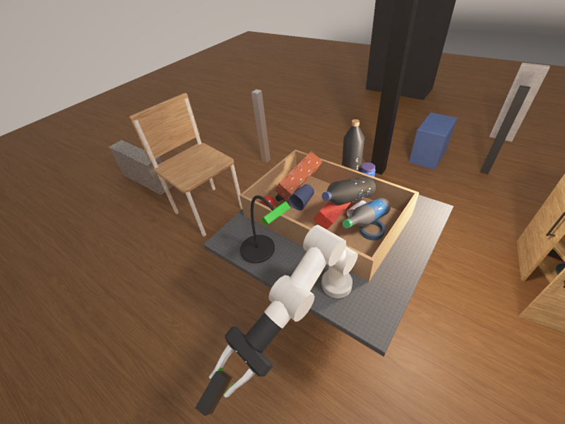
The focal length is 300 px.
What depth would a depth sensor at the camera report for the cup @ (304, 195)?
Answer:
1.30 m.
If you measured from the camera, would pixel (345, 141) or the bottle @ (368, 213) be closer?
Answer:
The bottle @ (368, 213).
closer one? pixel (377, 257) / pixel (90, 278)
Answer:
Pixel (377, 257).
Camera distance of pixel (289, 365)?
Answer:
1.57 m.
Is the separation between pixel (373, 181) and the camera under 0.5 m?
Answer:
No.
Along the viewing direction, how far away is pixel (416, 235)?
Answer:
1.19 m.
